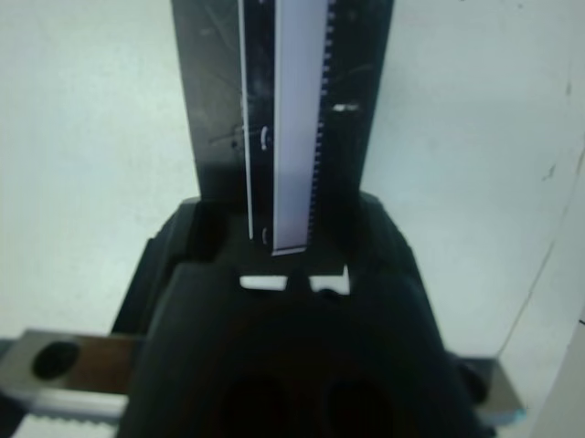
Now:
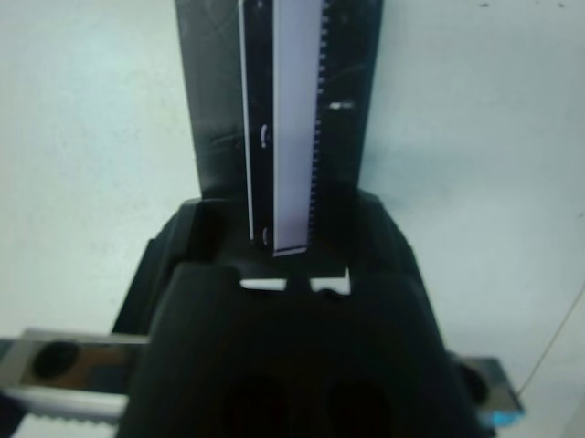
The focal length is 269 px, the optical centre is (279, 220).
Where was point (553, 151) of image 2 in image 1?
[516, 110]
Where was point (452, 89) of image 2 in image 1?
[438, 46]
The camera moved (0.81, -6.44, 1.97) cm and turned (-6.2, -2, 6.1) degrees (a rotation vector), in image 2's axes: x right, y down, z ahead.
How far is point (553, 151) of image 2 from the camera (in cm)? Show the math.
In image 1: (516, 110)
Lens distortion: too large to triangulate
Depth by eye ≈ 12.3 cm
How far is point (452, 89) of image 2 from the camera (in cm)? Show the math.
In image 1: (438, 46)
Lens distortion: small
Without the rotation = (438, 46) rotated by (6.2, 2, -6.1) degrees = (442, -22)
Shift in y = -22 − 89 = -111 px
Pixels from centre = -22 − 220 = -242 px
Depth = (focal length × move down − pixels from centre × move ahead) ÷ shift = (269 × (-6.44) − (-242) × 1.97) ÷ (-111) = (-1732.36 − (-476.74)) ÷ (-111) = -1255.62 ÷ (-111) = 11.3 cm
